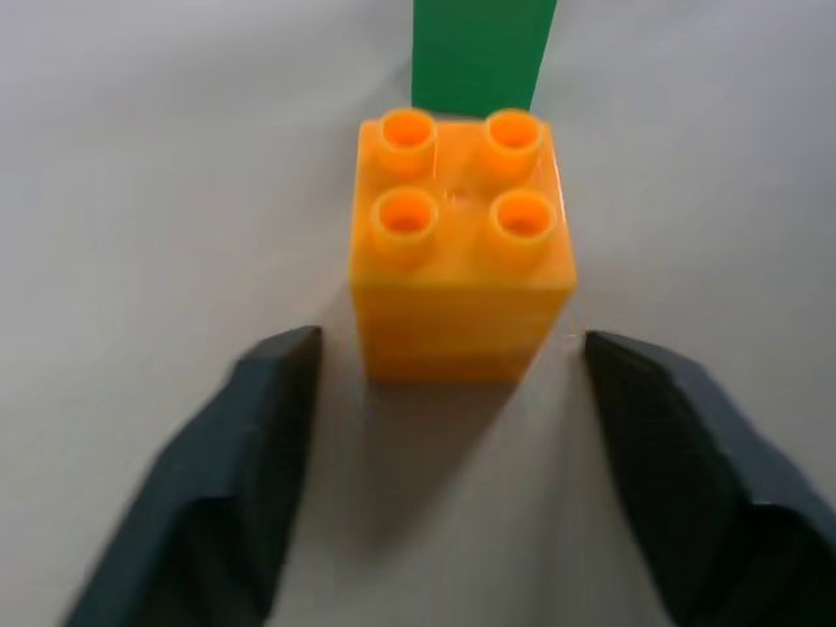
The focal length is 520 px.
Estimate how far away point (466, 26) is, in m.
0.11
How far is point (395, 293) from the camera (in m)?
0.07
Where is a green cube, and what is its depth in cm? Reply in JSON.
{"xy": [482, 52], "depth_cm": 11.8}
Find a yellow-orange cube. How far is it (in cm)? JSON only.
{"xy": [460, 248], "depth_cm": 7.6}
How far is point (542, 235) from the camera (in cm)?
6.9
